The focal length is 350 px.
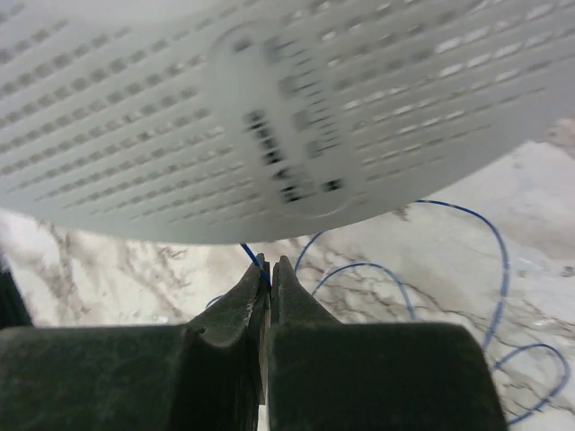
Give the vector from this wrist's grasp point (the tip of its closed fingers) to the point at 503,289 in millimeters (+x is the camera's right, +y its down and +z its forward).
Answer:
(148, 28, 83)

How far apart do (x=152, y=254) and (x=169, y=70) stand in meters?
0.33

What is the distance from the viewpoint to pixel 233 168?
0.246ft

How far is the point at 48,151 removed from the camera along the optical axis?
7.3 cm

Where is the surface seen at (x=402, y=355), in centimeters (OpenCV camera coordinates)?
(1.0, 1.2, 3.2)

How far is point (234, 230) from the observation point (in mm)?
89

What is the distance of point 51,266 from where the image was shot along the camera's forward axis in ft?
1.38

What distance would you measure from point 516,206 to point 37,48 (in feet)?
0.87

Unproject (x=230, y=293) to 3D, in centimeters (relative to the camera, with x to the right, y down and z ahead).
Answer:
(-1.7, 2.2, 10.1)

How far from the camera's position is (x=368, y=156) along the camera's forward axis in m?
0.07

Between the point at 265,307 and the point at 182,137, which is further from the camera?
the point at 265,307

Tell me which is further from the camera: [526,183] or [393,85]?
[526,183]

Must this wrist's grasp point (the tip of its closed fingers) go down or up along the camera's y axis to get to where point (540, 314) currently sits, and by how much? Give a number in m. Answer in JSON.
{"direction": "down", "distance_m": 0.042}

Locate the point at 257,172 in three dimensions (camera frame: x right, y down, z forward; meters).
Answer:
(-0.007, -0.010, 0.076)

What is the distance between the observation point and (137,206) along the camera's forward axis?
0.276 ft

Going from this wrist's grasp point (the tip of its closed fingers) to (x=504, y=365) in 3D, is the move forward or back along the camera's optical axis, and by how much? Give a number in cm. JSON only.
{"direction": "forward", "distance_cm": 7.6}

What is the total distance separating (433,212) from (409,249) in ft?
0.11

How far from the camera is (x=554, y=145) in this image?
0.764 ft

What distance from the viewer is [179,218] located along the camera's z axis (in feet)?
0.28

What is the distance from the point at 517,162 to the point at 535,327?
0.11m

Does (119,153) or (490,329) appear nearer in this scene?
(119,153)

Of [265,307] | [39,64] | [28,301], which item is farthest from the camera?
[28,301]

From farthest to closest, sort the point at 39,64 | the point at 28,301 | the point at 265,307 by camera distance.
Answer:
the point at 28,301 → the point at 265,307 → the point at 39,64

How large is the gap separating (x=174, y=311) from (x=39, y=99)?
0.988 ft

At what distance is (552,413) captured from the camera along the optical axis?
21.1cm

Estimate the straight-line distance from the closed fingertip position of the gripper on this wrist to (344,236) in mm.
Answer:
141

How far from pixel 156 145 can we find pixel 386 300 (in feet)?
0.74
